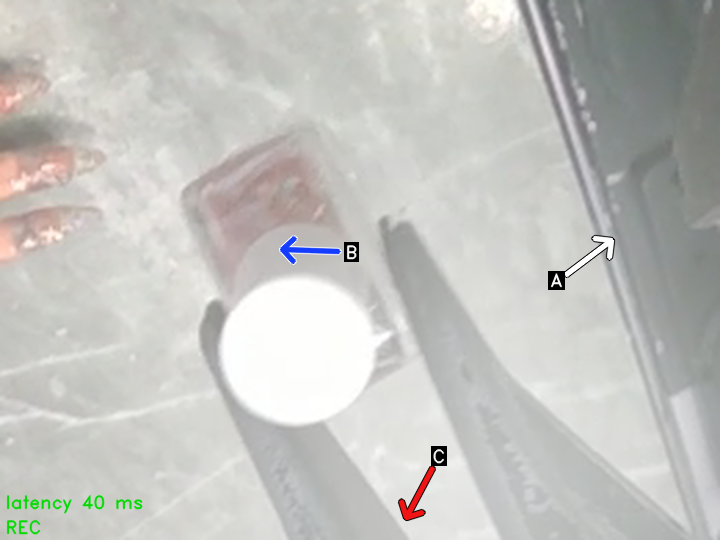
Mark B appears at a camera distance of 13.1 cm.
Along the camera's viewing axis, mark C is 52.6 cm out.
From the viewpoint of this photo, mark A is 49.6 cm away.
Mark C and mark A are 14.8 cm apart.
